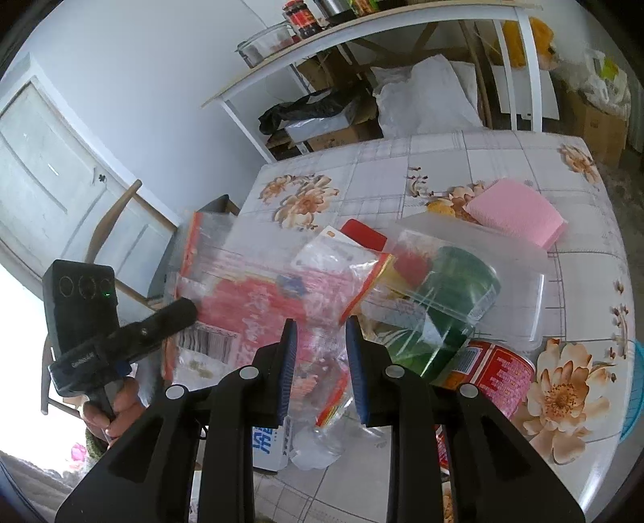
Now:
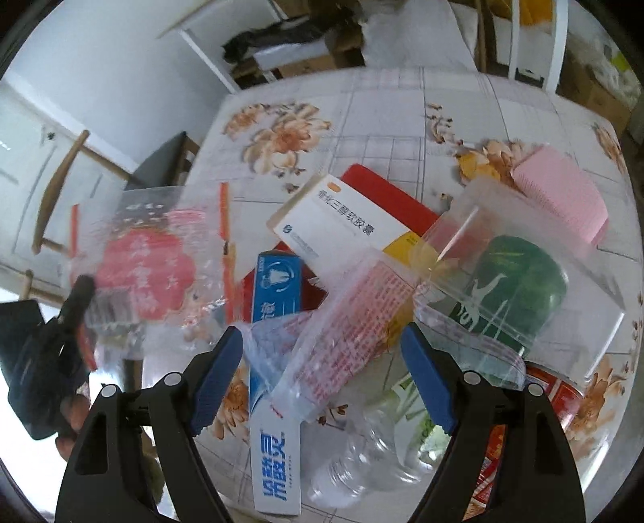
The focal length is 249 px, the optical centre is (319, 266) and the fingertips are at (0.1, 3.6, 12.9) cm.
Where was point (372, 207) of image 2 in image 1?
[355, 245]
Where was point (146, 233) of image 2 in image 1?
[202, 267]
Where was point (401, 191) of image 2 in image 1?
[381, 235]
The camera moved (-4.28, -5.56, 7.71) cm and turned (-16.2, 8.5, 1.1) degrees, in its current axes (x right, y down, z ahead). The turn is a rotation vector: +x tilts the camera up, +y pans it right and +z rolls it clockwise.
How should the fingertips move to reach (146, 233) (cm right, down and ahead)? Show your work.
Same point in image 1: (202, 267)
Lens distortion: too large to triangulate
Depth ≈ 14.0 cm
Right of the camera ≈ -11.9 cm
Down from the camera ≈ -2.2 cm
Offset = (right, down, depth) − fingertips = (-11.9, -2.2, 14.0) − (0.1, 3.6, 12.9) = (-12.0, -5.8, 1.1) cm
Between the fingers? no
